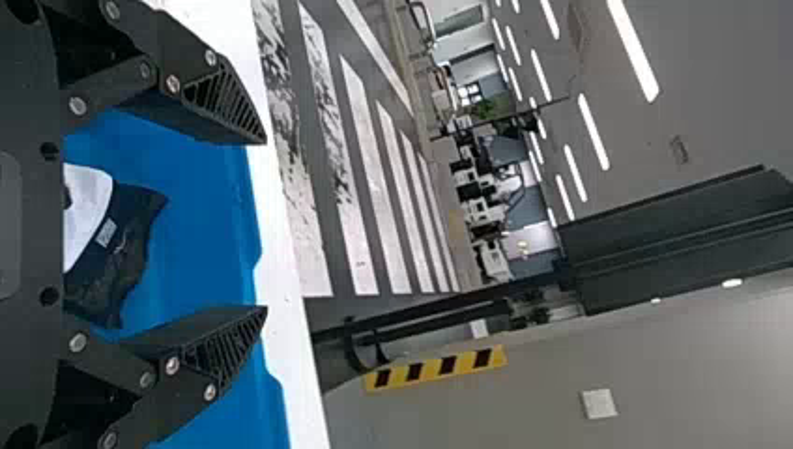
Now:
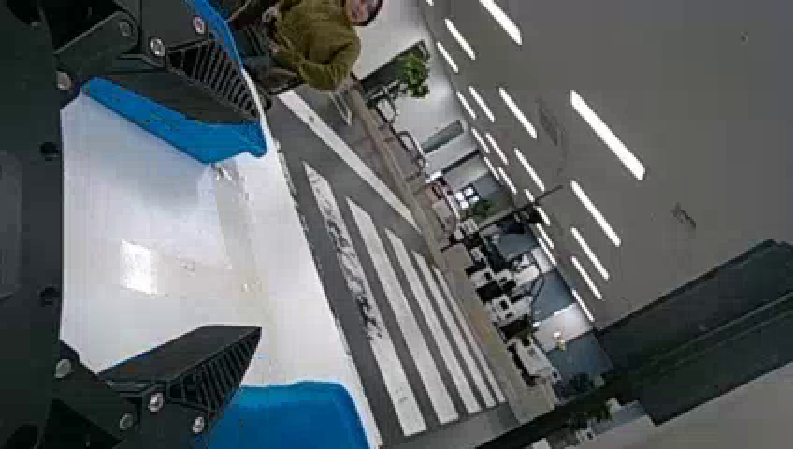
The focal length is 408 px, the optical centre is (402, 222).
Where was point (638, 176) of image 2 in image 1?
[649, 98]
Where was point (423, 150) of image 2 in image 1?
[435, 32]
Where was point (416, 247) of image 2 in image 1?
[405, 130]
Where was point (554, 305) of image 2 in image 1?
[527, 220]
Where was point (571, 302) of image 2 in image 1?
[543, 219]
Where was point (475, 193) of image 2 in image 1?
[479, 92]
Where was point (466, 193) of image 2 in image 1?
[470, 90]
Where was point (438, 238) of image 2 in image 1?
[430, 127]
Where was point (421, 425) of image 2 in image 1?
[374, 290]
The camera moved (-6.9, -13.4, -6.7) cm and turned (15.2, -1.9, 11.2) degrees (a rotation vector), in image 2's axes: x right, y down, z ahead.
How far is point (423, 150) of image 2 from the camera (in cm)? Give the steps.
Same point in image 1: (435, 32)
Lens distortion: small
Without the rotation = (435, 32) rotated by (-15.2, 1.9, -11.2) degrees = (421, 147)
Disparity in y = 147 - 150 = -3 px, too small to triangulate
Depth ≈ 772.3 cm
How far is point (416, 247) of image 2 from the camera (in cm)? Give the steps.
Same point in image 1: (405, 130)
Lens distortion: small
Without the rotation = (405, 130) rotated by (-15.2, 1.9, -11.2) degrees = (411, 239)
Disparity in y = 239 - 247 = -8 px, too small to triangulate
Depth ≈ 616.1 cm
